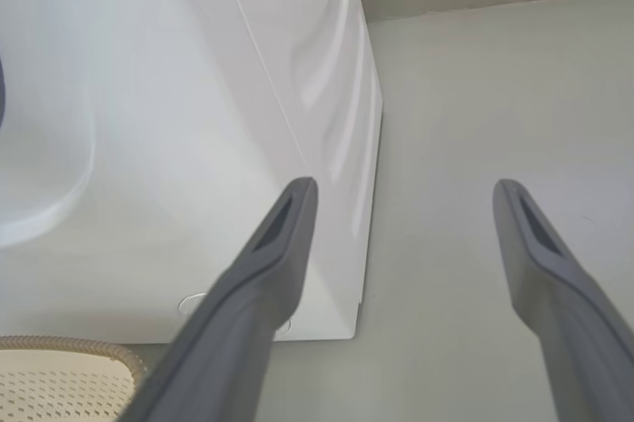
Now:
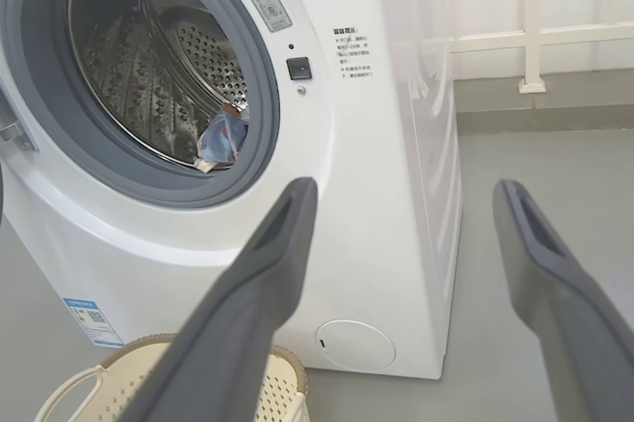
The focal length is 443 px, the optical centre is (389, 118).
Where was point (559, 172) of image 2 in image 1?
[495, 54]
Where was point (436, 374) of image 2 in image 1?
[347, 333]
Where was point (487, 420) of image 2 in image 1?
[414, 381]
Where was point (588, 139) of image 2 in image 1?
[526, 12]
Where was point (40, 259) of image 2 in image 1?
out of view
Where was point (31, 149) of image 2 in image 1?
out of view
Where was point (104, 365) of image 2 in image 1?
out of view
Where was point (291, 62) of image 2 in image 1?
out of view
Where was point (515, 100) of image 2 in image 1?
out of view
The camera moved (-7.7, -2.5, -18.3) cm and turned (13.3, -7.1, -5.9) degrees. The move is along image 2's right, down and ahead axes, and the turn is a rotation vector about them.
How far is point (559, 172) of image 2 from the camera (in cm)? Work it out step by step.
Match in image 1: (495, 54)
Lens distortion: small
With the camera's turn undone = (495, 54) rotated by (-13.3, 7.1, 5.9) degrees = (556, 171)
Shift in x = 556 - 559 = -3 px, too small to triangulate
Depth by eye: about 96.6 cm
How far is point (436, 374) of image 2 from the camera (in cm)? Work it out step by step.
Match in image 1: (347, 333)
Lens distortion: small
With the camera's turn undone = (347, 333) rotated by (-13.3, 7.1, 5.9) degrees = (369, 473)
Shift in y = 473 - 374 = 99 px
Pixels from centre = 473 - 118 = 355 px
Depth = (focal length * move down - pixels from centre * move ahead) / shift = (443 * (-2.5) - 355 * (-18.3)) / 99 = (-1107.5 - (-6496.5)) / 99 = 5389 / 99 = 54.4 cm
